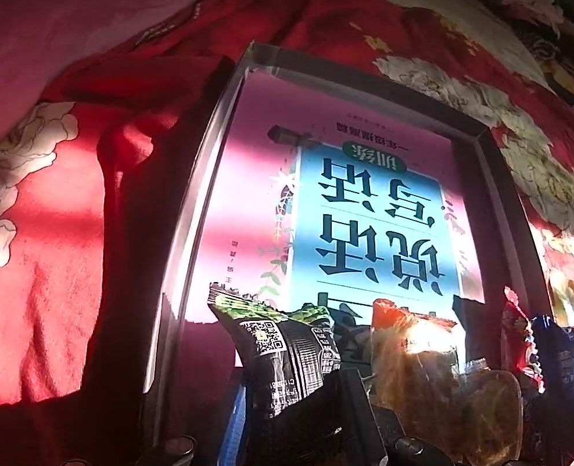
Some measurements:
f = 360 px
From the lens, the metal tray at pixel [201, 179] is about 18.2 cm away.
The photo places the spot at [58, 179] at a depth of 18.9 cm.
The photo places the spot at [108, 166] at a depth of 20.5 cm.
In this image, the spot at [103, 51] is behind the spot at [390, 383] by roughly 9.7 cm.
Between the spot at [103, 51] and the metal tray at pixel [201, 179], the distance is 17.0 cm.
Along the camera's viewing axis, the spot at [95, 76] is 21.1 cm out.
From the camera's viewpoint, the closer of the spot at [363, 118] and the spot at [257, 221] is the spot at [257, 221].
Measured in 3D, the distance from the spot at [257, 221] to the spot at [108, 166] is 10.4 cm.
